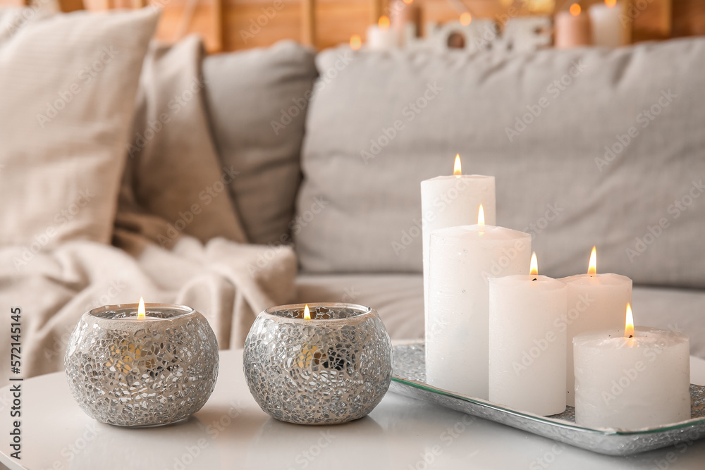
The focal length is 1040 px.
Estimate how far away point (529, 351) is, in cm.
75.2
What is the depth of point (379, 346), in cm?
76.1
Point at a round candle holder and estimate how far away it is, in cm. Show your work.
Pixel: (142, 364)
Opposite edges: (66, 368), (217, 360)
Span in pixels = √((217 - 66)² + (368 - 360)²) = 151 px
True span ≈ 10.8 cm
Distance = focal length · true span / span in pixels = 1040 · 10.8 / 151 = 74.4 cm
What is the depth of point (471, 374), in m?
0.795
